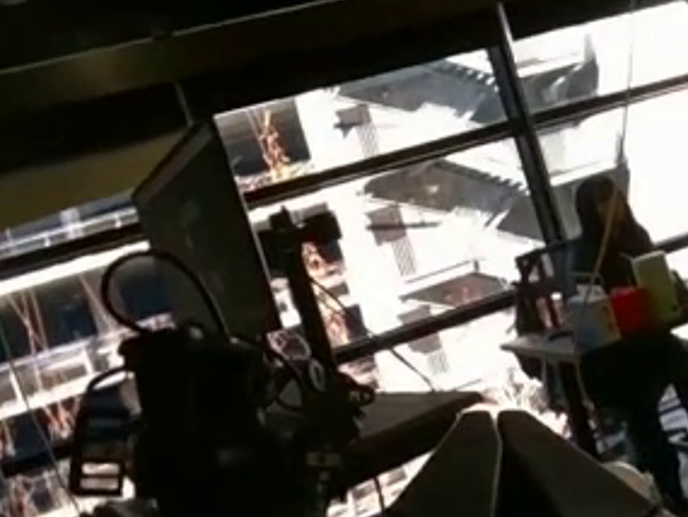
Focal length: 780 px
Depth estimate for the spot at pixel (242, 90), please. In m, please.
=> Approximately 3.82 m.
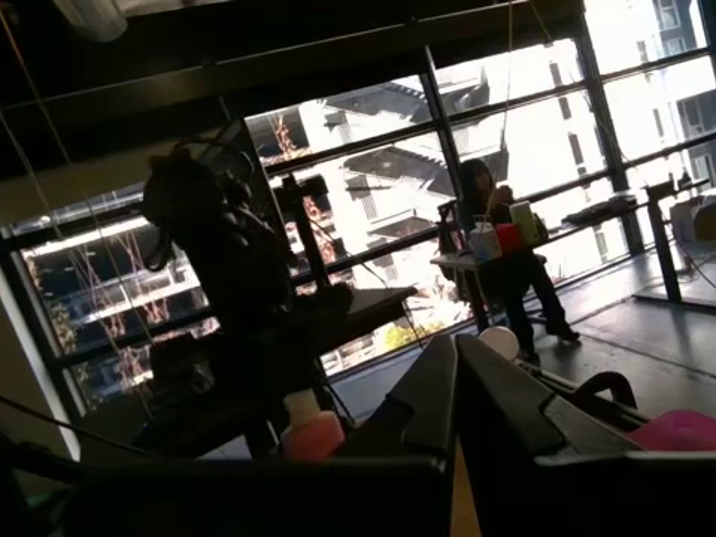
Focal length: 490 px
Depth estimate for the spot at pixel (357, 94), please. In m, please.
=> Approximately 3.79 m.
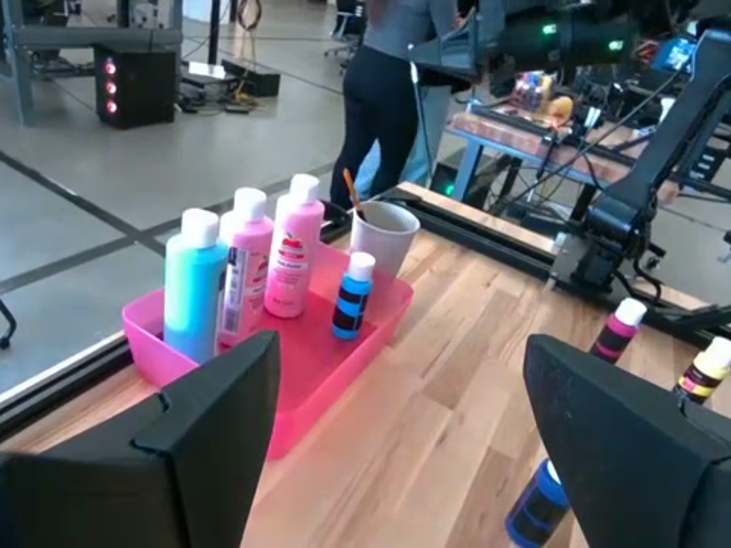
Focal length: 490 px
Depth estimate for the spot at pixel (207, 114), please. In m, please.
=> Approximately 3.89 m.
